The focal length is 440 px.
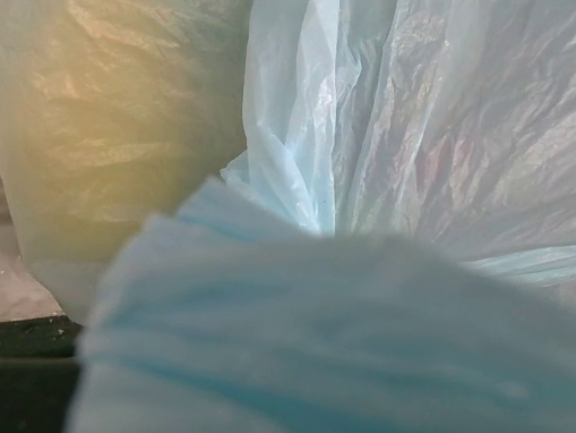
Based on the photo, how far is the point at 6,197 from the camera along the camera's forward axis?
0.604ft

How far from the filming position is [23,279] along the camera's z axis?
0.193 meters

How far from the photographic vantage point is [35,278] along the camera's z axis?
19.6cm

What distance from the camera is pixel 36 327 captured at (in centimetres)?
20.0
